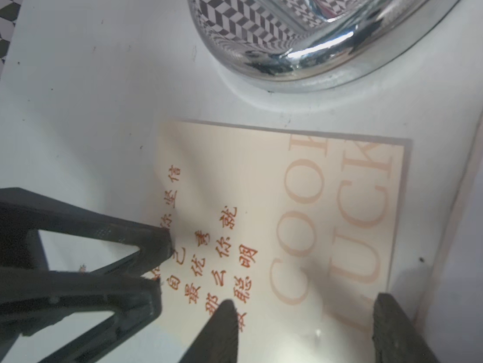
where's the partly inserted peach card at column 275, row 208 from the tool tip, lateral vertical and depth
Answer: 0 centimeters to the left, 0 centimeters up, 4 centimeters forward
